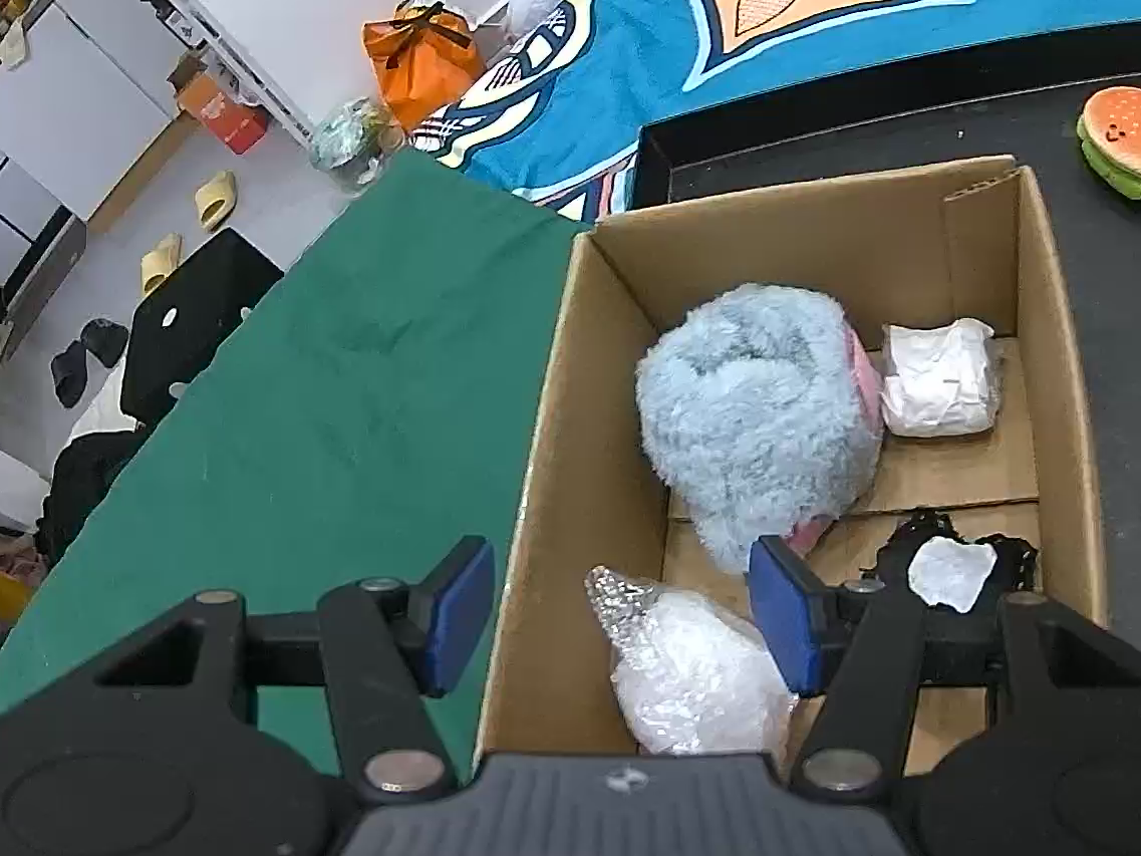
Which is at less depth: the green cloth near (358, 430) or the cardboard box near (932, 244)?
the cardboard box
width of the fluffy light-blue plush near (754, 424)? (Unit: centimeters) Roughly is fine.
7 centimeters
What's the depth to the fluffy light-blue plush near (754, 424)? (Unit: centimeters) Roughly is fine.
22 centimeters
